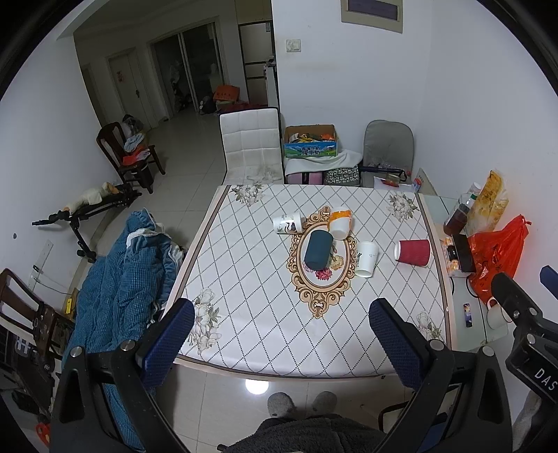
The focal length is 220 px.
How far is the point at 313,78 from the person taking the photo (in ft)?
3.503

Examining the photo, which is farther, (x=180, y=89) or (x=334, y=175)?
(x=180, y=89)

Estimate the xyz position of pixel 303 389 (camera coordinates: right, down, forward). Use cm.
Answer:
(12.7, 83.8, 95.6)

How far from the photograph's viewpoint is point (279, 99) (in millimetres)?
1222

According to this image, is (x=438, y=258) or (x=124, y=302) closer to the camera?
(x=438, y=258)

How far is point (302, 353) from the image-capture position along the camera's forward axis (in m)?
0.475

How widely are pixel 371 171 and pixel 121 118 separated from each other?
4.141 meters

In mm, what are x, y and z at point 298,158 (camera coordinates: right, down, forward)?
(117, -517, 1331)

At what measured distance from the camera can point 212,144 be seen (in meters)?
2.713

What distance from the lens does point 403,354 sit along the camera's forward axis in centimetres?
7.5

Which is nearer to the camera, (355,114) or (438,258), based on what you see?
(438,258)

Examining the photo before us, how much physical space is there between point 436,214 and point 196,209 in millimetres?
1884

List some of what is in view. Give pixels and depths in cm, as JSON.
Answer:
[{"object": "blue quilt", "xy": [122, 279], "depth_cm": 88.1}, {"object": "dark blue cup", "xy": [317, 250], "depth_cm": 59.8}, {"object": "plain white cup", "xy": [366, 259], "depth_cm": 56.5}, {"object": "patterned table", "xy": [265, 314], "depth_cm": 54.7}, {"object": "orange-and-white cup", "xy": [339, 223], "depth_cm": 64.4}, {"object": "red ribbed cup", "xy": [413, 253], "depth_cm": 55.6}]

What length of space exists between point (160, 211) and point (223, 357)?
190.9 centimetres

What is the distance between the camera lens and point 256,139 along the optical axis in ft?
4.352

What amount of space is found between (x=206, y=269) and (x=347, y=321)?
17.61 inches

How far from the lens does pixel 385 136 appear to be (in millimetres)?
1241

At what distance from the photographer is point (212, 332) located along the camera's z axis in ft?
1.697
